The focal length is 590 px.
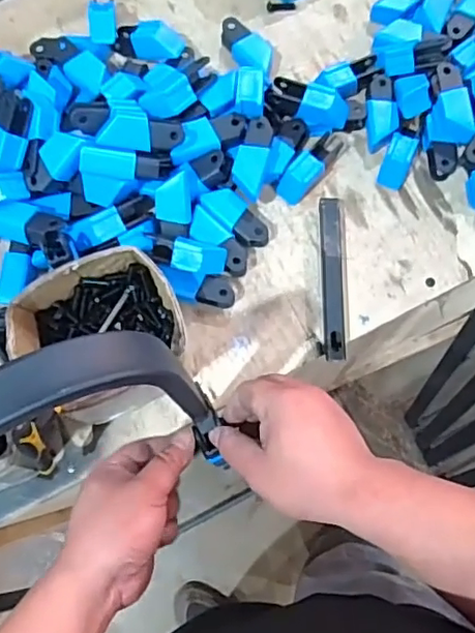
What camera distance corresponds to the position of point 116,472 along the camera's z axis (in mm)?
445

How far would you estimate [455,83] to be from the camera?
663mm

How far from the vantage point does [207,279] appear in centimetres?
63.2

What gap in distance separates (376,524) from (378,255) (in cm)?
35.3

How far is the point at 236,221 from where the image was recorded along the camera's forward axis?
2.118 ft

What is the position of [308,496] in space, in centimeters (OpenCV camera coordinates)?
(4.8, 12.1, 39.5)

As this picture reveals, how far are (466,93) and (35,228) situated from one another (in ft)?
1.602

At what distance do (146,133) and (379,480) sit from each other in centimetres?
40.7

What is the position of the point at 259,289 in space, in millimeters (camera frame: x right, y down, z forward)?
(24, -30, 653)

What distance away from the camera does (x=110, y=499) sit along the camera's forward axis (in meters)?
0.415

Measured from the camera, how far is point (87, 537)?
1.325 feet

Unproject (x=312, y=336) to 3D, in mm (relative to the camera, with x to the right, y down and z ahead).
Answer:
(80, 22, 637)

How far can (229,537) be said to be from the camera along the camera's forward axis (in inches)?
52.15

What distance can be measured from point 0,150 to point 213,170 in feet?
0.709

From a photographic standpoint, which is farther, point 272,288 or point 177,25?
point 177,25

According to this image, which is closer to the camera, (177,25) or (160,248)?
(160,248)

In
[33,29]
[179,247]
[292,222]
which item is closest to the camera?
[179,247]

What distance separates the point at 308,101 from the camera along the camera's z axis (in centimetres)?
64.4

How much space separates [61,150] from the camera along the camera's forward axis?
2.055 feet

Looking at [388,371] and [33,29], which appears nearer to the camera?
[33,29]

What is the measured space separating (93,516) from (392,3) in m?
0.669

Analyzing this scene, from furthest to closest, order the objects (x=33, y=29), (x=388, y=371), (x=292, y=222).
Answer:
(x=388, y=371) → (x=33, y=29) → (x=292, y=222)

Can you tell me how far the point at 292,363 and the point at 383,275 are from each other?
143mm
